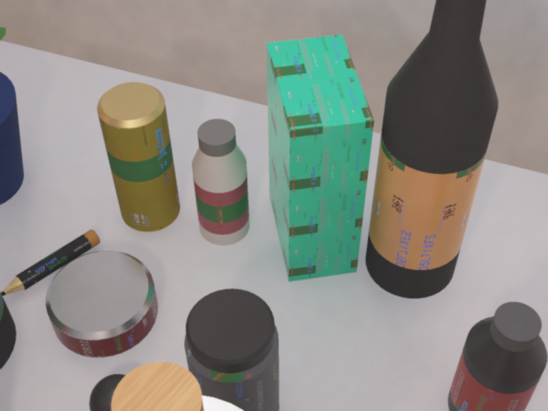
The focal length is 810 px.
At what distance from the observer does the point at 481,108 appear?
1.725 feet

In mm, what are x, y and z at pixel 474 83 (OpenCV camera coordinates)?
(128, -78, 515)

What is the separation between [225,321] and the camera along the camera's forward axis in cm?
51.2

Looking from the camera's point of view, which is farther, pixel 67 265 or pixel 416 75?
pixel 67 265

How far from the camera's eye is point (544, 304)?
2.173 feet

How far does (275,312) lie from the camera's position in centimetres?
66.0

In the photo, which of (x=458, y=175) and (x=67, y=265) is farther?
(x=67, y=265)

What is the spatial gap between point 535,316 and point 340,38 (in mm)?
249

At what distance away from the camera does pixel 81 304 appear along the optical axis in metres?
0.62

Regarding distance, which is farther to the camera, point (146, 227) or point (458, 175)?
point (146, 227)

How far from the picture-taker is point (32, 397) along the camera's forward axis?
61.1 cm

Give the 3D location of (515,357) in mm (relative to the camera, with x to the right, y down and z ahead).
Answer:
(155, 98, 520)

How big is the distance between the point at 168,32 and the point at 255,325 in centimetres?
56.6

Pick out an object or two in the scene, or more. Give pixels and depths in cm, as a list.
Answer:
- bottle (500, 362): 52.3 cm
- can (140, 155): 63.9 cm

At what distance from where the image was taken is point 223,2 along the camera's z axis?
0.92m

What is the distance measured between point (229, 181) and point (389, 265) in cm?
14.4

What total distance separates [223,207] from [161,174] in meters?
0.06

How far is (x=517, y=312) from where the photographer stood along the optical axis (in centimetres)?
52.1
